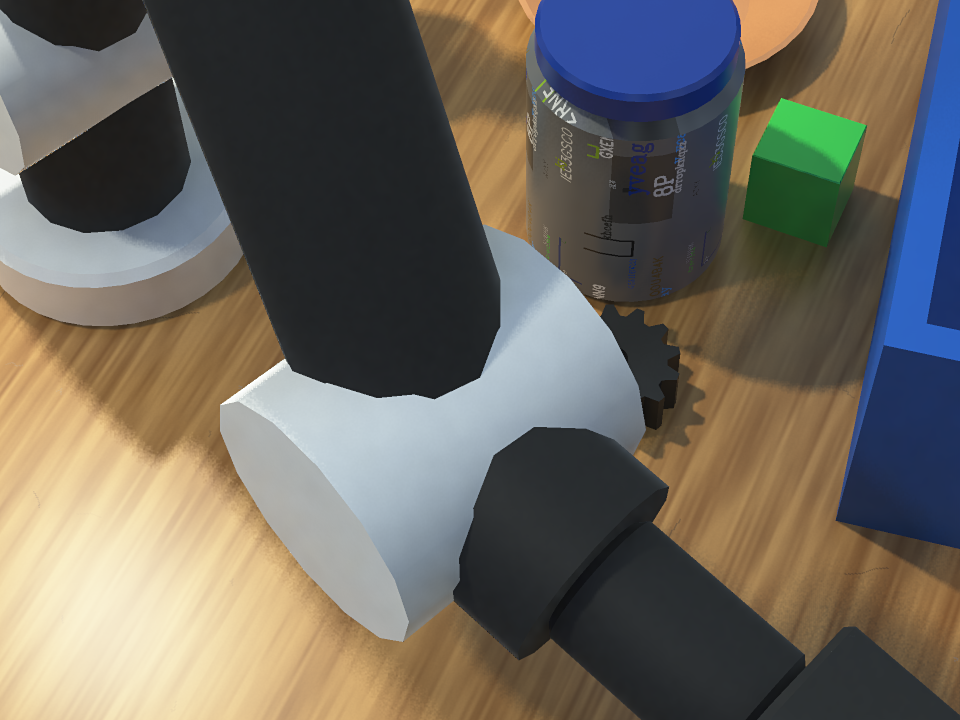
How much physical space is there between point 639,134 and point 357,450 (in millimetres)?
215

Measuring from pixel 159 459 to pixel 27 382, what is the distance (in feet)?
0.231

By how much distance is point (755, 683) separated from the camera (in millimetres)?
548

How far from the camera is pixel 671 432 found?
29.79 inches

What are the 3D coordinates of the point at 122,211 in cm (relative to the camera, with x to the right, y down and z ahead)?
(-14.8, -6.1, 76.9)

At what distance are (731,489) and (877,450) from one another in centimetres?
7.5

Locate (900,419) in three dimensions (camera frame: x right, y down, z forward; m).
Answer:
(0.150, 0.021, 0.665)

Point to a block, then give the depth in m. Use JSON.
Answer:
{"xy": [803, 172], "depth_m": 0.778}

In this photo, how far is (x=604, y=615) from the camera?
22.00 inches

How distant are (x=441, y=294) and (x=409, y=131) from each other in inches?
1.97

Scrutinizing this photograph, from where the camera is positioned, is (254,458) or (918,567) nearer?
(254,458)

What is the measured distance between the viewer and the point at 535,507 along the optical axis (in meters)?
0.556

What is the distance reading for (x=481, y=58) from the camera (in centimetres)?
87.7

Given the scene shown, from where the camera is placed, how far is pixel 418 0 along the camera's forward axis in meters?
0.900

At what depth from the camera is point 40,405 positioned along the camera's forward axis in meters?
0.770

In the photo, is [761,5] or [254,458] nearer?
[254,458]

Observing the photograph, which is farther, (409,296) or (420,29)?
(420,29)

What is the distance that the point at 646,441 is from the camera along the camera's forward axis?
0.754 metres
